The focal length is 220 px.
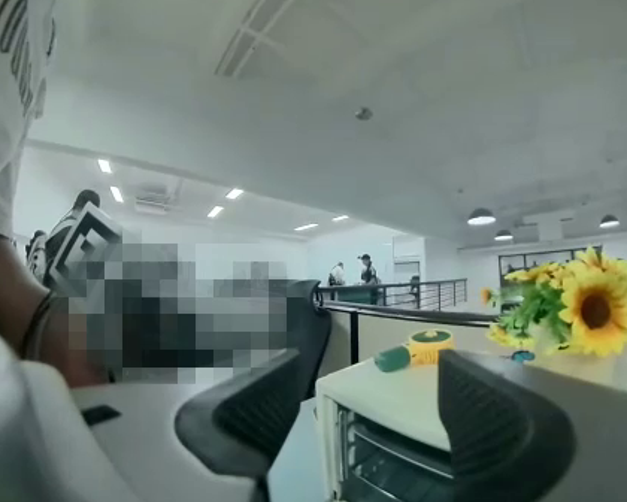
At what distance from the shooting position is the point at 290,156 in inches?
108.29

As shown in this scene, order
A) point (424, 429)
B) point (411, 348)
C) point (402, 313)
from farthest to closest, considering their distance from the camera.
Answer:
point (402, 313), point (411, 348), point (424, 429)

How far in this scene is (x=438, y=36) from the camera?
1.51 m

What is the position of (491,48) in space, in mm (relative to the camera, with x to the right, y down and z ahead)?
(1810, -2235, 1385)

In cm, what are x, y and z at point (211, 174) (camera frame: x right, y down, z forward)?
(-110.5, -79.1, 229.2)

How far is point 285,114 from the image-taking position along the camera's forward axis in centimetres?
266.1

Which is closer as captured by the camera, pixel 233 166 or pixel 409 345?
pixel 409 345

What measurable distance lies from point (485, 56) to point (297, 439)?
342.4cm

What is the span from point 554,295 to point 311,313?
3.448 ft

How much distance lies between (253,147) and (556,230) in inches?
268.72

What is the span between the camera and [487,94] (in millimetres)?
1964

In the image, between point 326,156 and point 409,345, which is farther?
point 326,156

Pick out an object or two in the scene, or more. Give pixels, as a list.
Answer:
- wire rack (403, 462)

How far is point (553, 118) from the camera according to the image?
5.869 feet

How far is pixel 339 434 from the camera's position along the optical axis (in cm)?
28.5

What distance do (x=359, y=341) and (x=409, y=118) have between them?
10.241 feet

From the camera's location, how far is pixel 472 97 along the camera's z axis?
82.36 inches

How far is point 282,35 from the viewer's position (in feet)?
6.04
